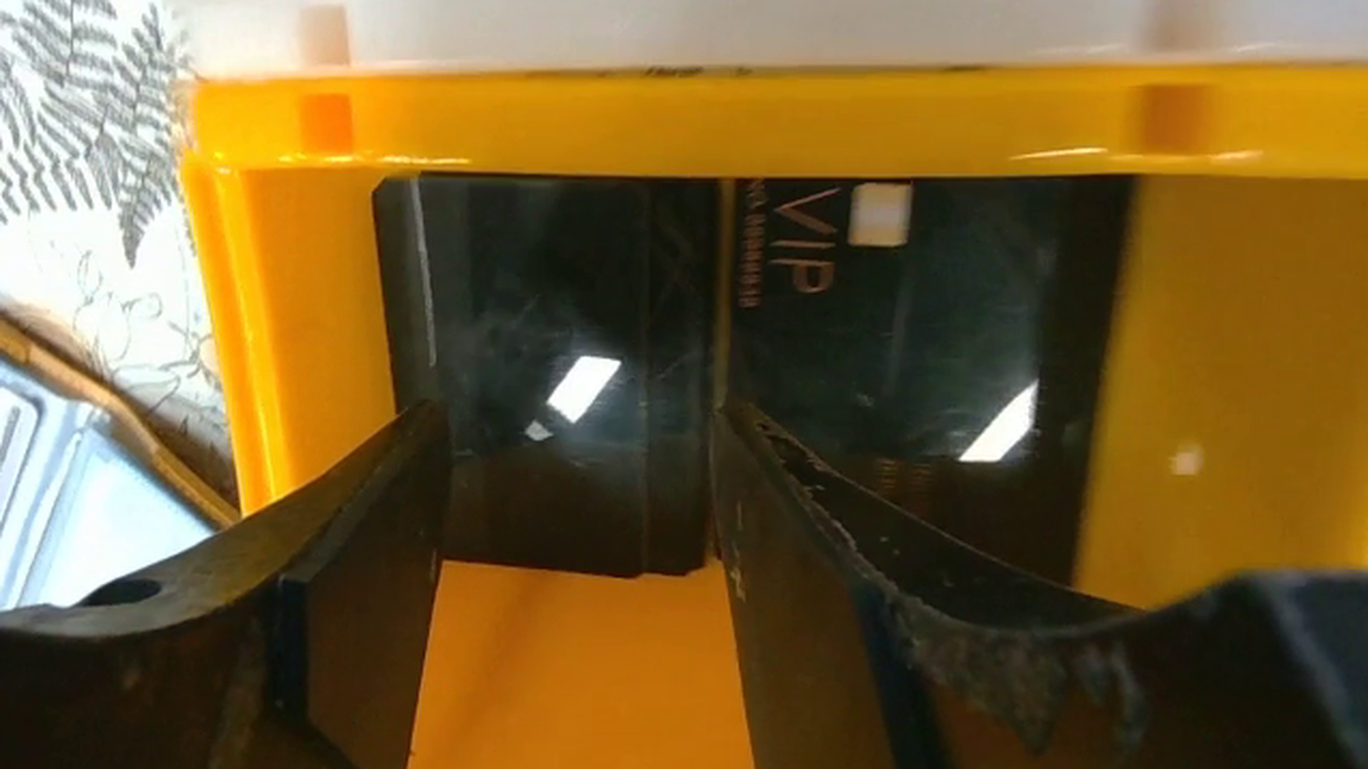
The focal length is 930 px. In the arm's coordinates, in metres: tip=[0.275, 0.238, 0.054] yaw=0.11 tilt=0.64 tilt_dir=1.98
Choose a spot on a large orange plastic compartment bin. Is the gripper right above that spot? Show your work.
Large orange plastic compartment bin: at (1293, 396)
Spot straight below the gripper: (624, 346)
Offset right in the image ≈ 0.090 m
Offset up in the image ≈ 0.017 m, after correcting for the viewing angle (in raw pixels, the point is below the landing spot)
Image right, in the arm's axes = (cos(yaw), sin(yaw)) = (cos(0.11), sin(0.11)) = (0.994, 0.110)
Image up, in the arm's axes = (-sin(yaw), cos(yaw)) = (-0.110, 0.994)
Move = offset right · image right + offset up · image up = 0.090 · (0.994, 0.110) + 0.017 · (-0.110, 0.994) = (0.088, 0.027) m
Target = tip + move = (0.275, 0.238) + (0.088, 0.027) = (0.363, 0.265) m
Distance to move = √(0.088² + 0.027²) = 0.092 m
Lined up (within 0.02 m)? 0.092 ≥ 0.02, so no
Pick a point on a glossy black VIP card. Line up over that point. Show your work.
Glossy black VIP card: at (920, 293)
Spot straight below the gripper: (624, 346)
Offset right in the image ≈ 0.055 m
Offset up in the image ≈ 0.014 m
Image right, in the arm's axes = (cos(yaw), sin(yaw)) = (cos(0.11), sin(0.11)) = (0.994, 0.110)
Image up, in the arm's axes = (-sin(yaw), cos(yaw)) = (-0.110, 0.994)
Move = offset right · image right + offset up · image up = 0.055 · (0.994, 0.110) + 0.014 · (-0.110, 0.994) = (0.053, 0.020) m
Target = tip + move = (0.275, 0.238) + (0.053, 0.020) = (0.328, 0.258) m
Distance to move = √(0.053² + 0.020²) = 0.057 m
Already lined up (within 0.02 m)? 0.057 ≥ 0.02, so no
